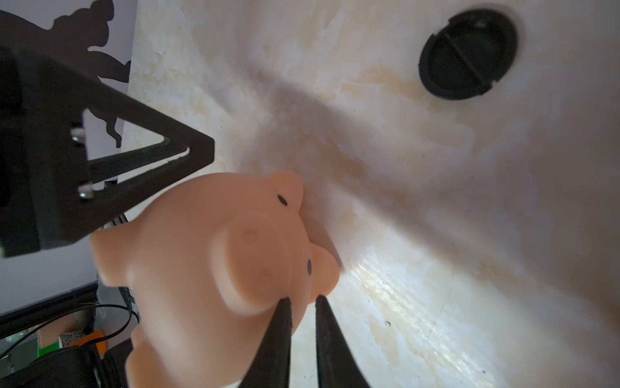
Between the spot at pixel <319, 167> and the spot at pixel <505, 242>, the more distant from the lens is the spot at pixel <319, 167>.
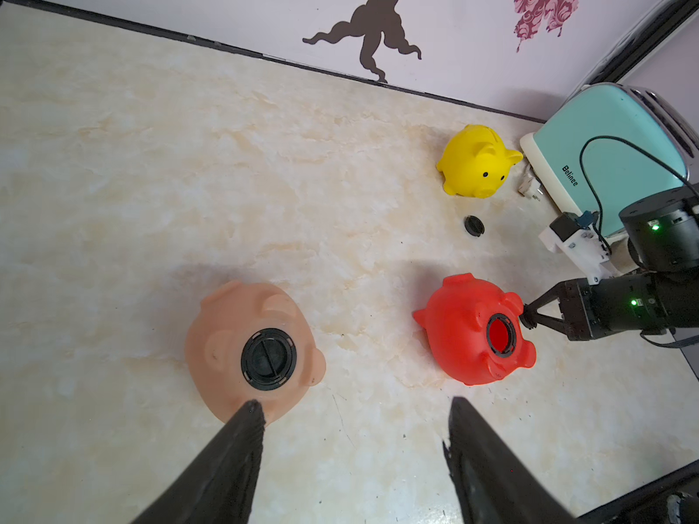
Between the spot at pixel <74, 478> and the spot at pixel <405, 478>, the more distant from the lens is the spot at pixel <405, 478>.
